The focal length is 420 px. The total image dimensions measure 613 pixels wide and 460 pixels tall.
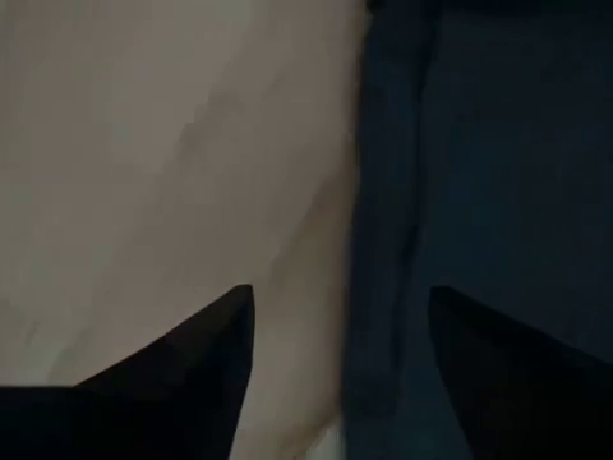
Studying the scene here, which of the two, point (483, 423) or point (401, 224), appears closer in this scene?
point (483, 423)

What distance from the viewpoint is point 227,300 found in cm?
9.5

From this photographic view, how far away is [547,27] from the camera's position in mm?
130

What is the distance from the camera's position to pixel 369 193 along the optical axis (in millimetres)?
134

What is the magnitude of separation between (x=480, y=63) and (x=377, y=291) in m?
0.080

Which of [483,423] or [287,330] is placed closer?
[483,423]

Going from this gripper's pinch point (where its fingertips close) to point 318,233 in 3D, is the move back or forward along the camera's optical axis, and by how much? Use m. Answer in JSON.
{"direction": "forward", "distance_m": 0.025}

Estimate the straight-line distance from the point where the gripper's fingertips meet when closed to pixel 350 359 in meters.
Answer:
0.039

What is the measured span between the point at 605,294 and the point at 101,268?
6.65 inches

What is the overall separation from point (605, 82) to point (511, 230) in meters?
0.055

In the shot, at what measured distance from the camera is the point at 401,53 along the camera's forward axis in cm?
12.9

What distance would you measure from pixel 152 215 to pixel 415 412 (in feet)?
0.363

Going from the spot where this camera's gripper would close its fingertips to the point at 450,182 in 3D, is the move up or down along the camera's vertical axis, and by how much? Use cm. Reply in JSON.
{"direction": "up", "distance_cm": 3.5}

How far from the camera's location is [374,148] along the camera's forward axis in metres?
0.132

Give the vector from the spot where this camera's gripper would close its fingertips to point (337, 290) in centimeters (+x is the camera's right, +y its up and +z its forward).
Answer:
(0.2, -0.1, 2.8)

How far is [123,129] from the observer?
12.9 cm

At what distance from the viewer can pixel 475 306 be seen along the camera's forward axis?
0.301ft

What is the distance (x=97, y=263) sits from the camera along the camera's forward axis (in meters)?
0.134

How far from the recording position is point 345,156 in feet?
0.433

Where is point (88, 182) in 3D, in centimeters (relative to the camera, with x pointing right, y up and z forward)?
(-7.0, 1.5, 13.1)

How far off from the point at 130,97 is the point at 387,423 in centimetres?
13.7

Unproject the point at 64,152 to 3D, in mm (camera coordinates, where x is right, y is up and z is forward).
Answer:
(-77, 25, 130)

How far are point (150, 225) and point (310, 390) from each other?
7.7cm

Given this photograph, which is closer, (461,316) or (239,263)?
(461,316)

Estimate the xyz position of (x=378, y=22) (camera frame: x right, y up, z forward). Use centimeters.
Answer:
(2.2, 6.4, 12.7)
